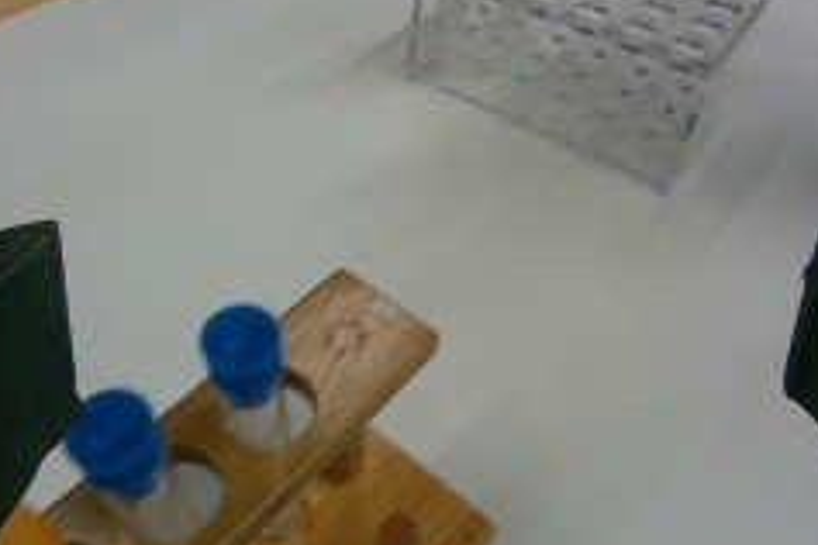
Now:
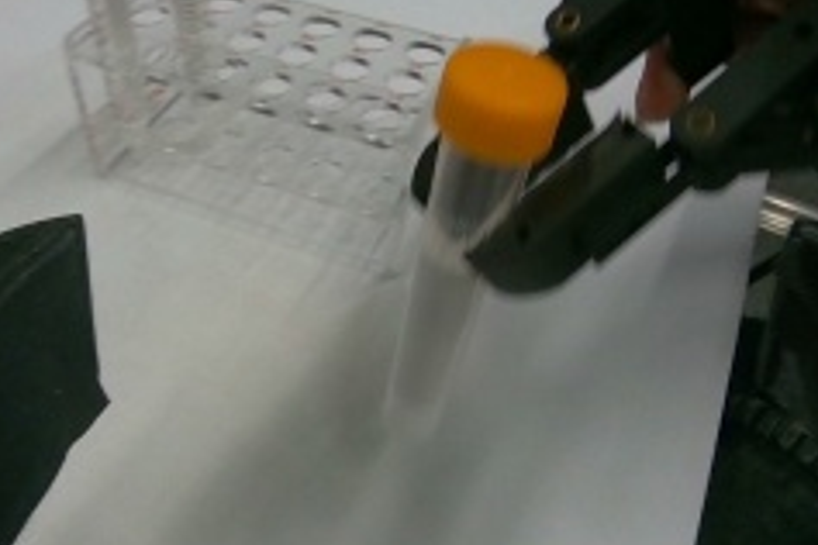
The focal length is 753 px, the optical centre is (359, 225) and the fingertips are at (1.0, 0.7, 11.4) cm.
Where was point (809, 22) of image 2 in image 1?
out of view
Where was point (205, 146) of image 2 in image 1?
[513, 60]
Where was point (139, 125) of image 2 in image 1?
[455, 38]
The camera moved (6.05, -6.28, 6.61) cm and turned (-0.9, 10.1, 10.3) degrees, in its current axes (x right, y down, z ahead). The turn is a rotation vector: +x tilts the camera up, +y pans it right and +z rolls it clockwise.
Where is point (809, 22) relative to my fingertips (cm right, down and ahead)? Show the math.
In image 1: out of view, so can't triangulate
Depth by eye ≈ 12.8 cm
Right of the camera = (x - centre x) · depth / focal length = (809 - 359) · 12.8 / 753 = 7.6 cm
Down from the camera = (y - centre y) · depth / focal length = (22 - 225) · 12.8 / 753 = -3.5 cm
Offset = (right, down, depth) - fingertips = (7.6, -3.5, 12.8) - (1.0, 0.7, 11.4) = (6.6, -4.2, 1.4) cm
Is that point where the fingertips would close? no
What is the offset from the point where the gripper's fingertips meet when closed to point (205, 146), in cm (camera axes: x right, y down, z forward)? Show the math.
In image 1: (513, 60)
Lens distortion: small
With the camera's turn undone = (513, 60) rotated by (0.9, -10.1, -10.3) degrees = (347, 38)
Shift in x = 347 - 205 = 142 px
Pixels from centre = 347 - 359 = -12 px
Depth = (focal length · move right - pixels from centre · move ahead) / shift = (753 · 6.05 - (-12) · 6.61) / 142 = (4555.65 - (-79.32)) / 142 = 4634.97 / 142 = 32.6 cm
Right of the camera = (x - centre x) · depth / focal length = (205 - 359) · 32.6 / 753 = -6.7 cm
Down from the camera = (y - centre y) · depth / focal length = (146 - 225) · 32.6 / 753 = -3.4 cm
Offset = (right, down, depth) - fingertips = (-6.7, -3.4, 32.6) - (1.0, 0.7, 11.4) = (-7.7, -4.1, 21.2) cm
Is that point where the fingertips would close? no
